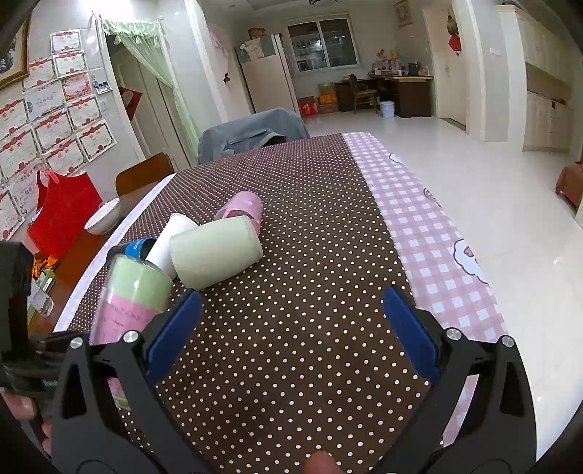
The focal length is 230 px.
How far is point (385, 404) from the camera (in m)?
0.127
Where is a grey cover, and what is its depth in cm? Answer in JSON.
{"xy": [251, 131], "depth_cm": 89.9}
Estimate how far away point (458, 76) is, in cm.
214.8
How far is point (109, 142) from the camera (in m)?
1.021
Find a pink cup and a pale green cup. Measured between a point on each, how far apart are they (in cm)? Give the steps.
Pink cup: at (242, 208), depth: about 30.7 cm
Pale green cup: at (215, 250), depth: about 24.4 cm
Offset in the image plane: about 5.5 cm
Depth offset = 30.7 - 24.4 = 6.3 cm
Distance = sqrt(offset in the image plane^2 + depth offset^2) = sqrt(5.5^2 + 6.3^2) = 8.4 cm
